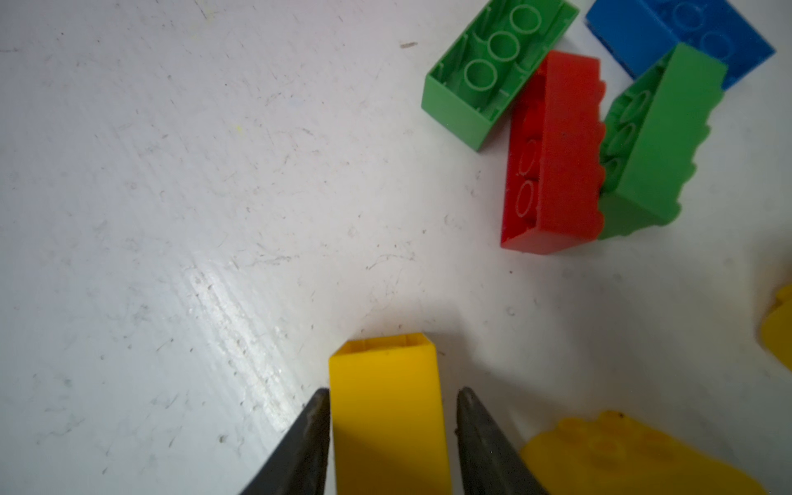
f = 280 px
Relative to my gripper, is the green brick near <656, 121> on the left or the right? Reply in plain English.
In the photo, the green brick near <656, 121> is found to the right of the gripper.
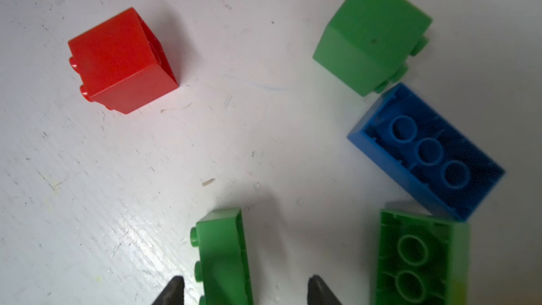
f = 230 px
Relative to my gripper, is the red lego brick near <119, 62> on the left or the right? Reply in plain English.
In the photo, the red lego brick near <119, 62> is found to the left of the gripper.
